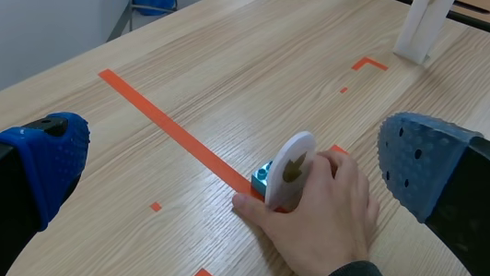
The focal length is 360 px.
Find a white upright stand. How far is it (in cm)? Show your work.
Position in the image: (428, 10)
Opposite edges: (413, 2), (445, 18)
Size in pixels = sqrt((445 - 413)^2 + (18 - 2)^2) = 36 px
Real size ≈ 4.7 cm
Distance = focal length * real size / size in pixels = 360 * 4.7 / 36 = 47.0 cm
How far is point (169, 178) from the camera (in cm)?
39.7
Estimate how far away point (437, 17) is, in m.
0.497
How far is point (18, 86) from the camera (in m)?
0.507
